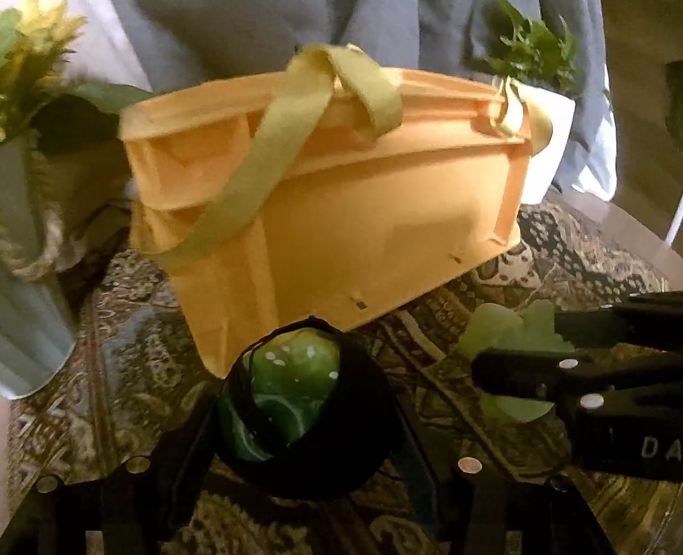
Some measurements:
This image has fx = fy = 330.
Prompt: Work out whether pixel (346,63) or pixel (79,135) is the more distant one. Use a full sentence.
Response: From the camera's viewpoint, the farther of pixel (346,63) and pixel (79,135) is pixel (79,135).

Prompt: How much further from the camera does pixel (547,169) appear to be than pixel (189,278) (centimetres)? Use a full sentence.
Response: From the camera, pixel (547,169) is more distant than pixel (189,278) by 20.6 centimeters.

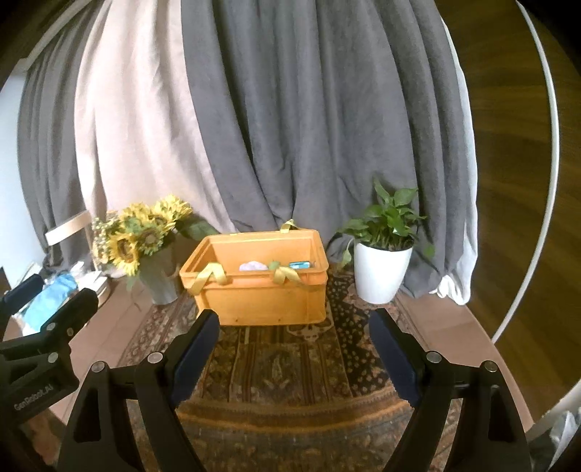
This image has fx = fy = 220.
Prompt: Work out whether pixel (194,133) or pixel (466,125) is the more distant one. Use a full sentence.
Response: From the camera's viewpoint, the farther of pixel (194,133) and pixel (466,125) is pixel (194,133).

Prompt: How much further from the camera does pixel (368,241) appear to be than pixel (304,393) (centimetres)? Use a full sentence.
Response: From the camera, pixel (368,241) is more distant than pixel (304,393) by 14.4 centimeters.

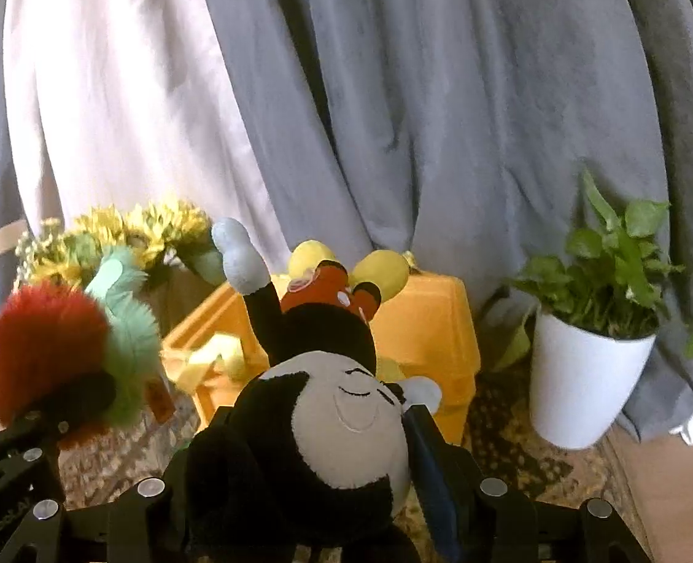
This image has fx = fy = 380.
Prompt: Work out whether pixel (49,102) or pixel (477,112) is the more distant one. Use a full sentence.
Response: From the camera's viewpoint, the farther of pixel (49,102) and pixel (477,112) is pixel (49,102).

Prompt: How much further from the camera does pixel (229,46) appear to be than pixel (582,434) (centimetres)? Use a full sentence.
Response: From the camera, pixel (229,46) is more distant than pixel (582,434) by 10.1 centimeters.

